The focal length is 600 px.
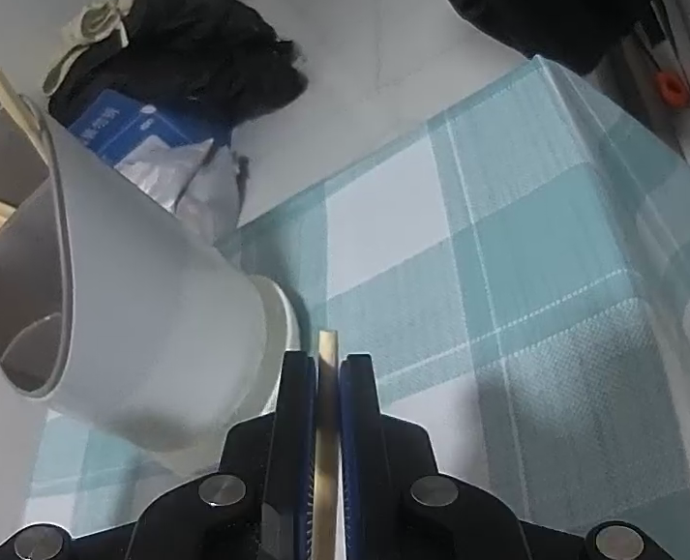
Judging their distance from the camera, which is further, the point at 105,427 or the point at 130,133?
the point at 130,133

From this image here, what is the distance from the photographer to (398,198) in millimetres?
305

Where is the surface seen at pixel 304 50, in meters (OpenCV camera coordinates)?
(-0.109, -0.617, 1.524)

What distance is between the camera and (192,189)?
1.239 metres

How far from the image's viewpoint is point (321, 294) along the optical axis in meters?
0.309

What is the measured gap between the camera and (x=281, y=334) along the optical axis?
0.932 ft

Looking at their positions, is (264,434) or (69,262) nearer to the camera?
(264,434)

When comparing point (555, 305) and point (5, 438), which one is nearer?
point (555, 305)

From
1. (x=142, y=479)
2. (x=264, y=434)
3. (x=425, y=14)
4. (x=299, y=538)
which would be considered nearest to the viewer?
(x=299, y=538)

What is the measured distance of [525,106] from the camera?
0.274 metres

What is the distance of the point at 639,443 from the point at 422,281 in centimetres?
12.6

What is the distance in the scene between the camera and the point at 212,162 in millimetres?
1292

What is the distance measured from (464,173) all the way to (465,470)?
0.471 ft

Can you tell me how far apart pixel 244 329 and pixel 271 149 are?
112.5 cm

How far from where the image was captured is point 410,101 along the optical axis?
1.090m

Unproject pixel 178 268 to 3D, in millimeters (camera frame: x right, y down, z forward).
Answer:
(-71, -4, 247)

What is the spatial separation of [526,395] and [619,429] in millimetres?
39

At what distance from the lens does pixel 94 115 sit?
124.8 cm

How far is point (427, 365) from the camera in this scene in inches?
9.49

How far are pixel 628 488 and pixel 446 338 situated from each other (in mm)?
100

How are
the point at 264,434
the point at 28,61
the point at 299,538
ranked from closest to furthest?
the point at 299,538 → the point at 264,434 → the point at 28,61

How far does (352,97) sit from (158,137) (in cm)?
47.7

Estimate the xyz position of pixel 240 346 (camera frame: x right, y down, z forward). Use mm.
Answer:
(-47, 30, 264)
